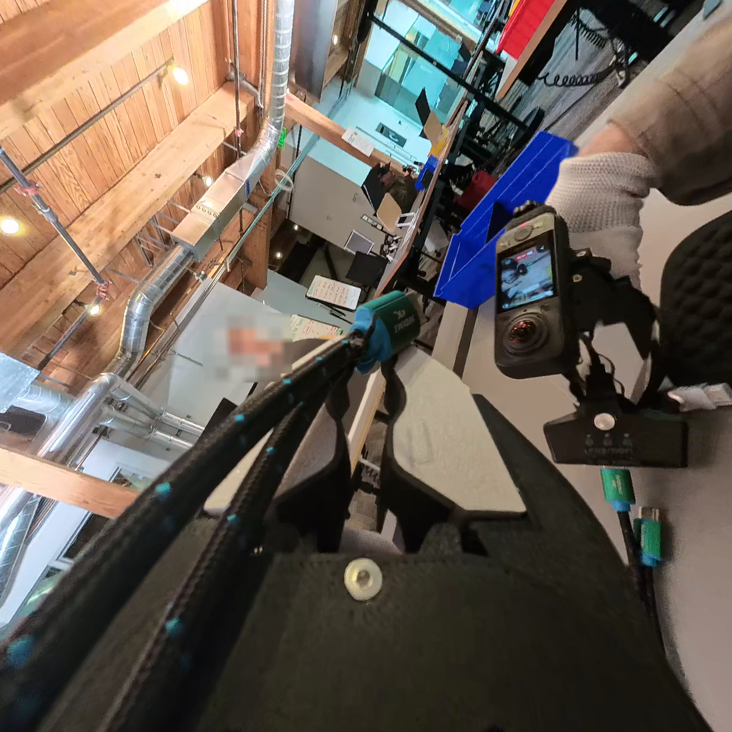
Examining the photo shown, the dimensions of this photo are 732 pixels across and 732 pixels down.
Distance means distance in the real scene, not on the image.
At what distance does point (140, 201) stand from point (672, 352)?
13.291 feet

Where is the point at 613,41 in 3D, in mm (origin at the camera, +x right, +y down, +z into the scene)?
(1772, -2324, 2201)

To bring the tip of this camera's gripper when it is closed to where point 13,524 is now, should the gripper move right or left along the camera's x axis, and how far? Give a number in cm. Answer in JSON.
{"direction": "left", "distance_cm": 294.1}

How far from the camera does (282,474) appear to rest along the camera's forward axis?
0.069 m

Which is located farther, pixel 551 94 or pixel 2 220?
pixel 551 94

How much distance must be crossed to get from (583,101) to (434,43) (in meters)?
4.087

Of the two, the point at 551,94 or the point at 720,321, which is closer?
the point at 720,321

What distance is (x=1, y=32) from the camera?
178.0cm

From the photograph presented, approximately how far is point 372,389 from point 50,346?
4.157 metres

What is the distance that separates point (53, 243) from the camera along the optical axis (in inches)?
104.80

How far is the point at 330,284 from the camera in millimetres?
2017

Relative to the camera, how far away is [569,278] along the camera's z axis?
19.0 cm

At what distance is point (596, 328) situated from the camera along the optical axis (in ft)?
0.763

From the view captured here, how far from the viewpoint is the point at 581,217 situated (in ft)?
0.720

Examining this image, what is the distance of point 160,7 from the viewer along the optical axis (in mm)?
2230

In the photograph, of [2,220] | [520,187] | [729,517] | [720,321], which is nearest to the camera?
[729,517]

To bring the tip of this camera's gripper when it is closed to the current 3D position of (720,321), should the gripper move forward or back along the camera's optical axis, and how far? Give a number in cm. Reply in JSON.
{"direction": "forward", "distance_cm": 10.4}

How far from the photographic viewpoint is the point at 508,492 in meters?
0.066

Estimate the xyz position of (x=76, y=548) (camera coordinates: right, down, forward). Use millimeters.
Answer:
(-3097, 1951, 3285)

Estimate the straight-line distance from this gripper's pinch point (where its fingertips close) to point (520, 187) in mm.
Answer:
693

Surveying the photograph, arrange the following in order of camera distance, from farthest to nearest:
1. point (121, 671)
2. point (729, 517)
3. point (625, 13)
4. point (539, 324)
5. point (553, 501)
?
point (625, 13) → point (729, 517) → point (539, 324) → point (553, 501) → point (121, 671)

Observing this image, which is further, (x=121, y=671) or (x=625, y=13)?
(x=625, y=13)

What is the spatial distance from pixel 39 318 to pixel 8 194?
35.15 inches

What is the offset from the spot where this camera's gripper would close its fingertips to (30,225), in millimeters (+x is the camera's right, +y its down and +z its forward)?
(-2678, -1108, 2310)

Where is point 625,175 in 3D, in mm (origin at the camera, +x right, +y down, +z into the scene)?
(165, -121, 196)

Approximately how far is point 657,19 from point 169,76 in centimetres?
396.0

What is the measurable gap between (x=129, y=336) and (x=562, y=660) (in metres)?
3.953
